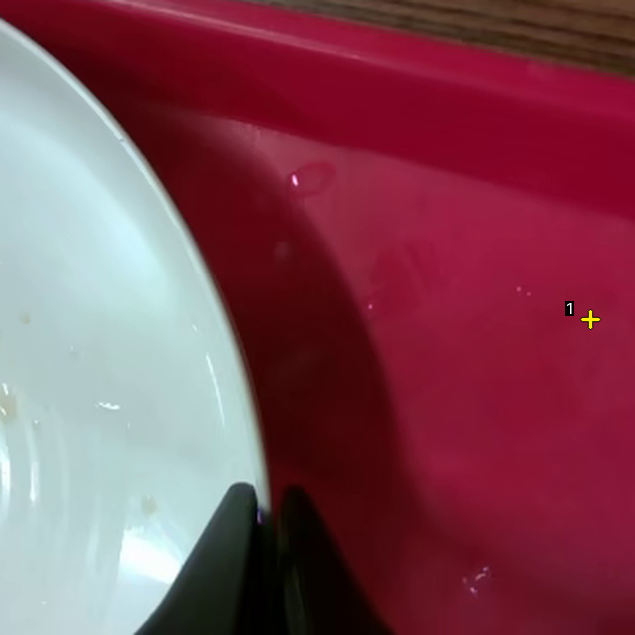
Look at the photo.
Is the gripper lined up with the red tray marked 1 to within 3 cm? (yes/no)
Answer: No
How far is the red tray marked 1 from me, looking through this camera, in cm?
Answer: 9.4
